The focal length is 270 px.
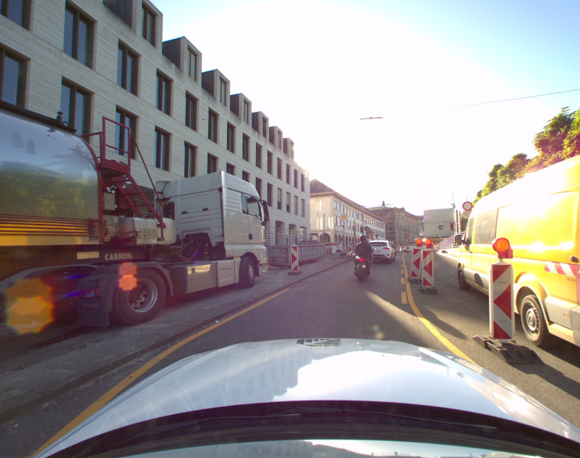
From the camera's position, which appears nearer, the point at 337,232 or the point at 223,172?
the point at 223,172

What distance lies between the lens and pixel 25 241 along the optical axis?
12.7 ft

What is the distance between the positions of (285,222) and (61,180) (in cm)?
3031

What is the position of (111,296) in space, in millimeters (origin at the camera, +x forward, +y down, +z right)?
(4658, 1076, -2833)

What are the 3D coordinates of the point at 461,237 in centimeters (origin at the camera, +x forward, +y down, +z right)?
(743, 25, 500)

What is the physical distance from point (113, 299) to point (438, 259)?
19.4 metres

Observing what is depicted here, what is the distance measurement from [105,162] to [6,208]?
1.55m

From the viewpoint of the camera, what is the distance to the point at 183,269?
20.7ft

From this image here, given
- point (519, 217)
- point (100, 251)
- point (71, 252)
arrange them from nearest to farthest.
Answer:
point (519, 217) < point (71, 252) < point (100, 251)

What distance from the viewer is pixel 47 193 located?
4113 millimetres

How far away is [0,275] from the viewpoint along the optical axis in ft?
12.8

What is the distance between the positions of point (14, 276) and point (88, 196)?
4.63ft

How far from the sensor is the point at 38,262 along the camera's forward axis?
4.33 meters

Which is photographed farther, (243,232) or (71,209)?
(243,232)

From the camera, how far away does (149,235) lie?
5.64m

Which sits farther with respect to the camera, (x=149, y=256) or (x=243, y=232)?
(x=243, y=232)

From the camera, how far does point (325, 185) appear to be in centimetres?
6356

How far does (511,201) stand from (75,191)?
275 inches

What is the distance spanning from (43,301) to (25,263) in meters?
1.72

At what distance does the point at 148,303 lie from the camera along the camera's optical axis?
5437 mm

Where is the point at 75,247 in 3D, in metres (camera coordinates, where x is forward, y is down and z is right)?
(5.02, 0.32, -3.61)

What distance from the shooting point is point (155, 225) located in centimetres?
580

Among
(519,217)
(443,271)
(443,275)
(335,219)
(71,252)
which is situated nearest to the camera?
(519,217)
